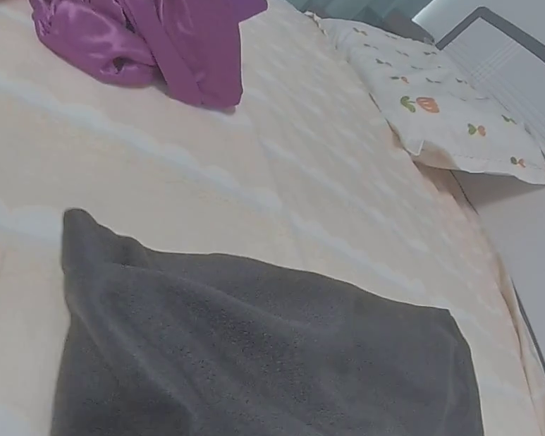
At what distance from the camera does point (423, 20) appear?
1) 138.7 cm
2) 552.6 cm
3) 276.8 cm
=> 1
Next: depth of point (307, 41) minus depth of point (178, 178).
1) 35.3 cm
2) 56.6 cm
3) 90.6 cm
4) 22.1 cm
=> 2
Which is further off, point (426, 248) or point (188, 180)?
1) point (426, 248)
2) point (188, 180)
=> 1
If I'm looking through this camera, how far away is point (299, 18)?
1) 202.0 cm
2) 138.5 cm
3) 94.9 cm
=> 3
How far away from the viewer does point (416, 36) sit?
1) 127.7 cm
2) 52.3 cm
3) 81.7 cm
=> 1
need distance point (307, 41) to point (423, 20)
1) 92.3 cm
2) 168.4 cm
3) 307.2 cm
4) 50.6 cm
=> 1
